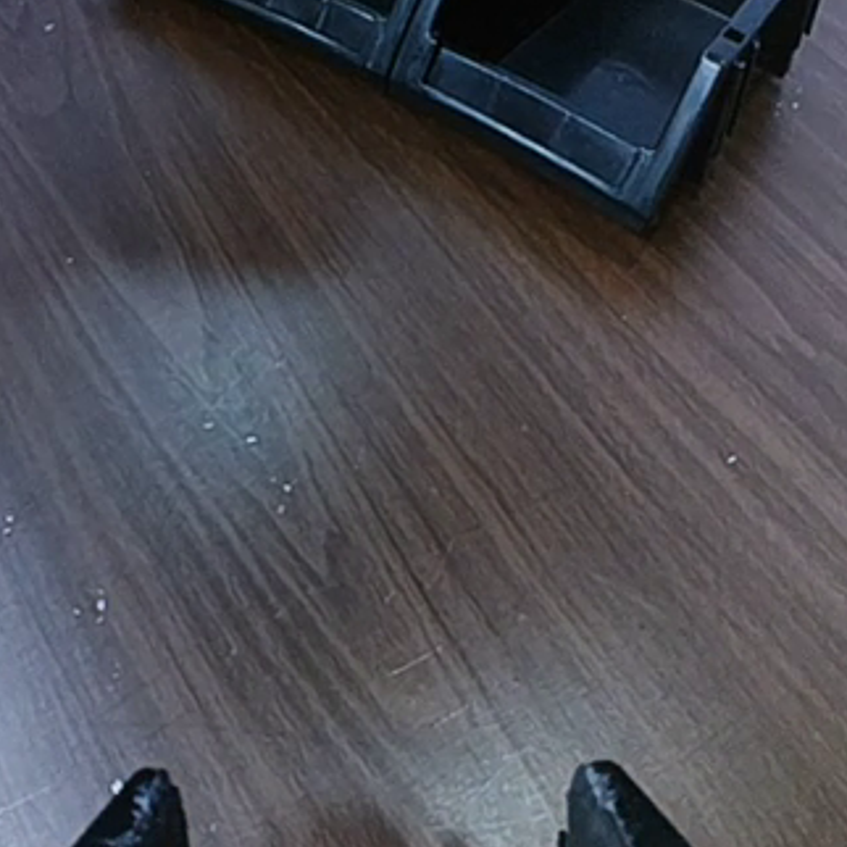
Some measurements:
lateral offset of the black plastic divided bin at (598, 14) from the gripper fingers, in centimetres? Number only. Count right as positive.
+11.2

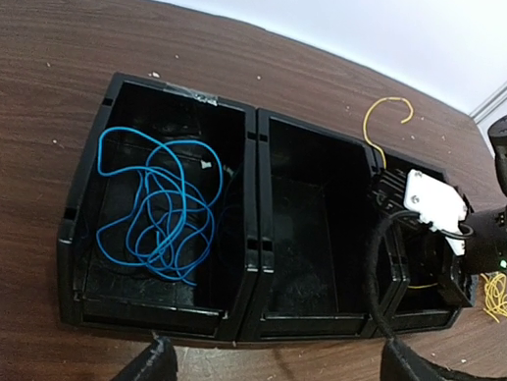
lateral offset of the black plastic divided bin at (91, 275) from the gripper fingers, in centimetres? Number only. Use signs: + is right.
-14.1

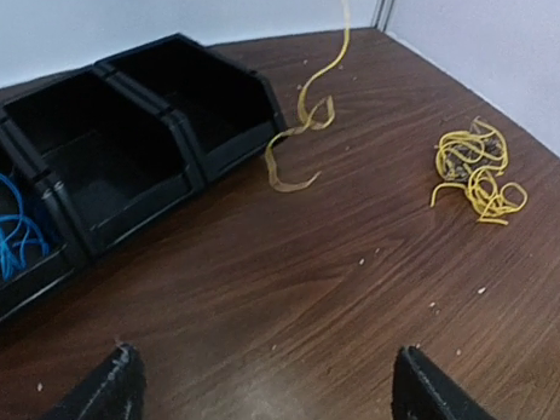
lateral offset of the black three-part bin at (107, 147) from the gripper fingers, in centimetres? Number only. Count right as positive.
-17.3

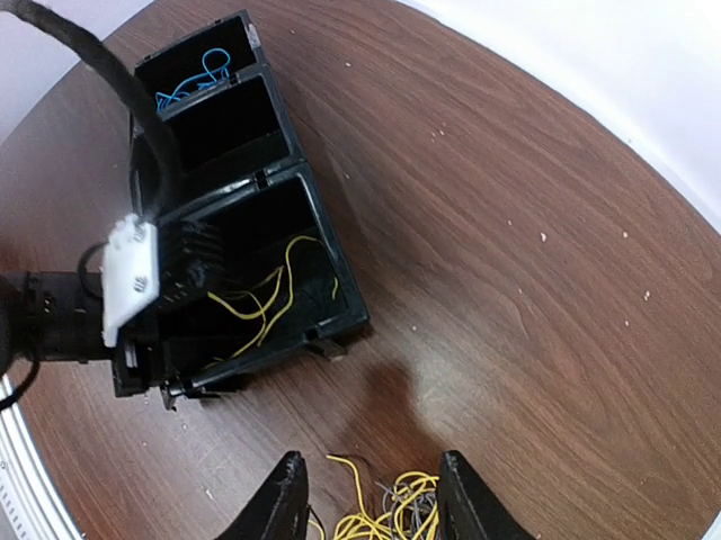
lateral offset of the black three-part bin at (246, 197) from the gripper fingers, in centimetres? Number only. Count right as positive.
-8.5

